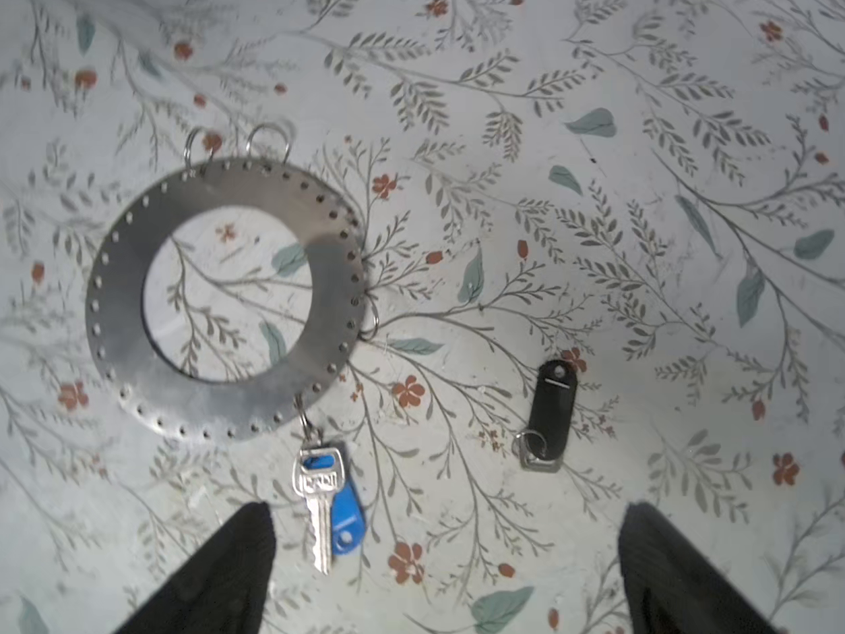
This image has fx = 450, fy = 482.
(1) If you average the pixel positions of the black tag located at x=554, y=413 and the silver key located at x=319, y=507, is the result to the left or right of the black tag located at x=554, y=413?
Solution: left
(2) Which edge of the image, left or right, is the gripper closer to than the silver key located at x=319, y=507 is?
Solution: right
